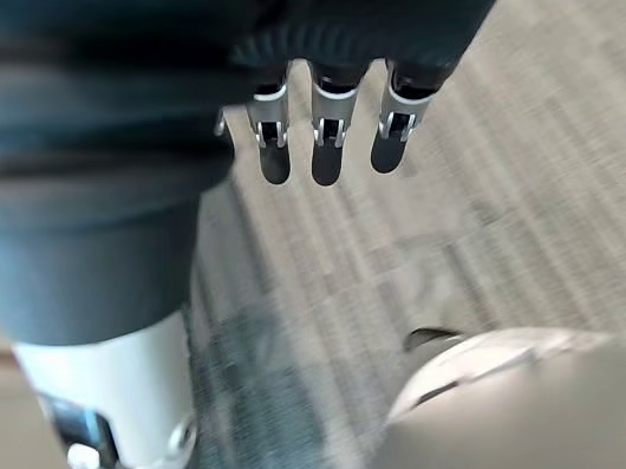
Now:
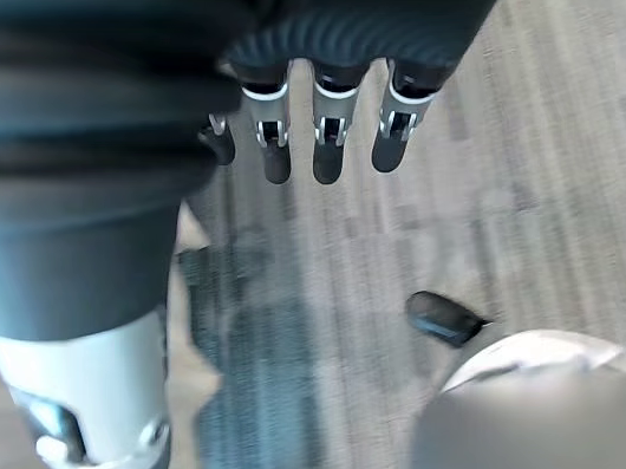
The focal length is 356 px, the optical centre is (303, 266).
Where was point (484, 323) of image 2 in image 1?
hidden
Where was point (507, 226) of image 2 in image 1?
[480, 244]
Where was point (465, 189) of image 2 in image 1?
[429, 219]
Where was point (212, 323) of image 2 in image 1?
[208, 425]
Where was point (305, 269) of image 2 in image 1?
[293, 339]
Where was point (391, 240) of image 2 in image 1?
[372, 286]
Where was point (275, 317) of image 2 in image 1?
[275, 399]
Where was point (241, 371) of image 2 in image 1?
out of view
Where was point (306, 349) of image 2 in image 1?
[314, 426]
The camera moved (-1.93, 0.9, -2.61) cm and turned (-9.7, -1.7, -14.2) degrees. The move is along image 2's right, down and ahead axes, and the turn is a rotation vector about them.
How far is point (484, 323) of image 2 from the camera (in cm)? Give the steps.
In image 1: hidden, so can't triangulate
Depth ~ 55.9 cm
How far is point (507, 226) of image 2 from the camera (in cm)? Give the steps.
In image 1: (480, 244)
Lens distortion: small
With the camera's turn undone = (480, 244) rotated by (9.7, 1.7, 14.2) degrees = (504, 229)
Shift in x = 504 - 507 = -3 px, too small to triangulate
Depth ~ 58.1 cm
